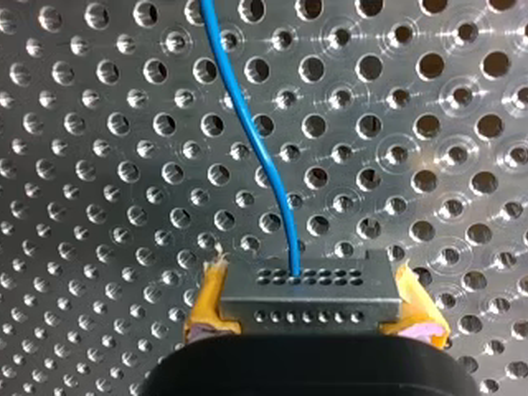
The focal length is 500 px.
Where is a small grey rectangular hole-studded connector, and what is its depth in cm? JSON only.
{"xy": [340, 299], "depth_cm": 11.3}
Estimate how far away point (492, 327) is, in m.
0.199
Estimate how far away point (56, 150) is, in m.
0.213
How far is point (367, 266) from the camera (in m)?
0.125
